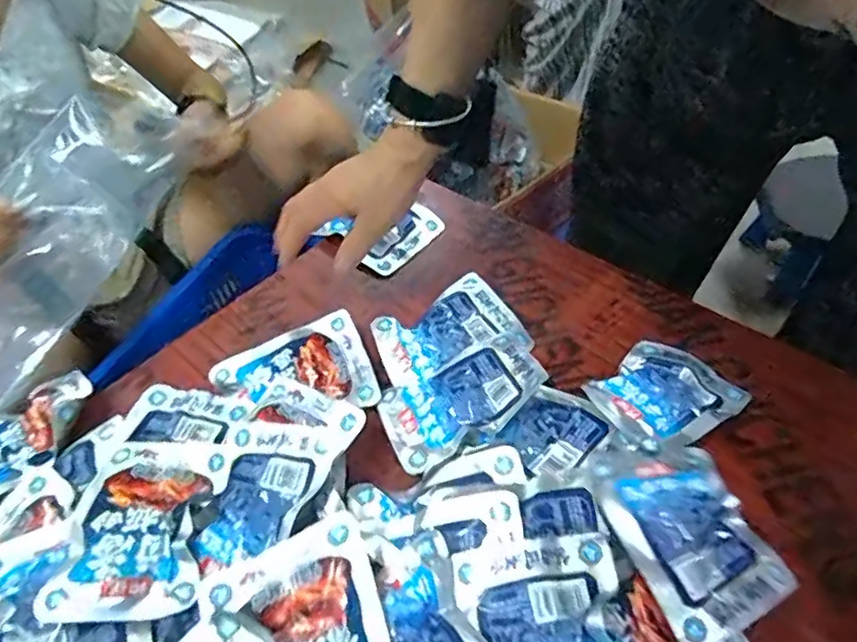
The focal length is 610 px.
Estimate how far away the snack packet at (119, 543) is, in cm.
40.5
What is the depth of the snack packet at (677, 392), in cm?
48.0
